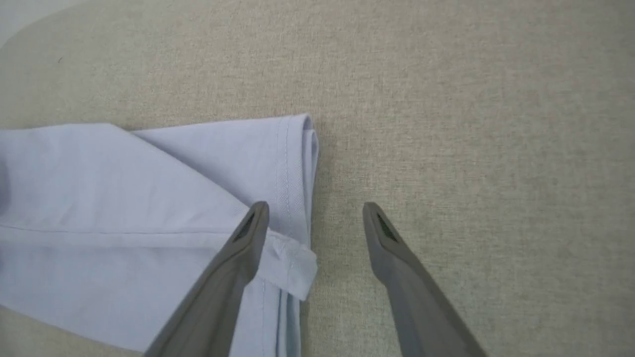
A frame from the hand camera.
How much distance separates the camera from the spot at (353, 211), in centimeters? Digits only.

15

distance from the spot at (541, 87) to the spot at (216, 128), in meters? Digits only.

0.21

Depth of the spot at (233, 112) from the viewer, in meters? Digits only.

0.19

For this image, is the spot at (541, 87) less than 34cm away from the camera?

yes

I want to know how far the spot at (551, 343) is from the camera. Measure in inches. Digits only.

4

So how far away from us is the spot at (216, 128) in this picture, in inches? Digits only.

7

